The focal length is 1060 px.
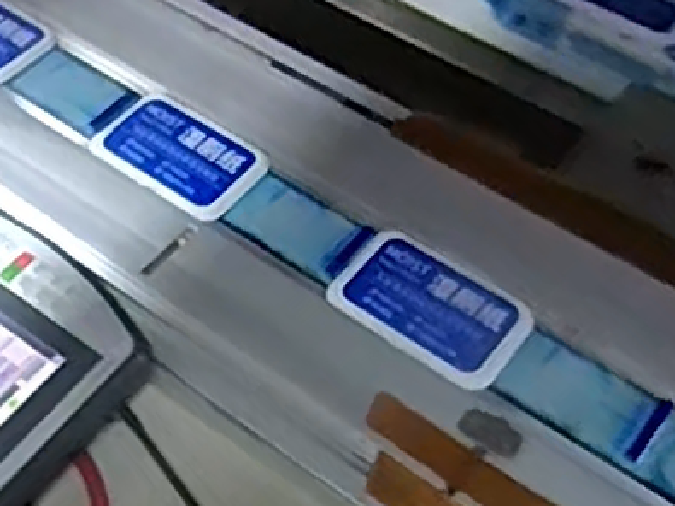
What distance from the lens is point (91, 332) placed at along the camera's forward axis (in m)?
0.577

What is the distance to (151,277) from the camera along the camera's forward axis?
0.642 meters

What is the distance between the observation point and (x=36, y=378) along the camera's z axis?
568 mm

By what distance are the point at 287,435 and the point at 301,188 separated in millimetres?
171

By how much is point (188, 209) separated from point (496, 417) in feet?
0.759

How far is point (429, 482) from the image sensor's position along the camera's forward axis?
0.572m

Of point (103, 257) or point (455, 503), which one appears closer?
point (455, 503)

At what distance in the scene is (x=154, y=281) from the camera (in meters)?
0.642

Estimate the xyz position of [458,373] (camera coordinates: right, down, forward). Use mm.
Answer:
(68, 68, 606)

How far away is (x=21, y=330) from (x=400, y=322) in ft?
0.722

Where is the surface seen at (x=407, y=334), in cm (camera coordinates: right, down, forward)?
(4.0, 4.7, 62.6)

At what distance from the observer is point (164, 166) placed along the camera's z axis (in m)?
0.692

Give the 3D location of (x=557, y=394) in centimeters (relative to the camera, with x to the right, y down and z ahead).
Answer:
(12.2, 7.9, 60.5)

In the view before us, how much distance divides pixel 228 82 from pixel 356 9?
0.632ft

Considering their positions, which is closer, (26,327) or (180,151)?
(26,327)

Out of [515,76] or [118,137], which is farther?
[515,76]

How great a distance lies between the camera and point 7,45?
754mm

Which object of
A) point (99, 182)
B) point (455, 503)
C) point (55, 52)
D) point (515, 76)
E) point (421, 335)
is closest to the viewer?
point (455, 503)

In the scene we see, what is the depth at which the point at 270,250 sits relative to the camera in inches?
26.00

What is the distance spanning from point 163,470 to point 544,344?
0.776 feet

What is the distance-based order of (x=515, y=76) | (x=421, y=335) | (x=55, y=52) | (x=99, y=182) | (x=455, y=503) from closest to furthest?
(x=455, y=503)
(x=421, y=335)
(x=99, y=182)
(x=55, y=52)
(x=515, y=76)

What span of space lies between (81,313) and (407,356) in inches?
7.30

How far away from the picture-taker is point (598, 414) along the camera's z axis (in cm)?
60.1
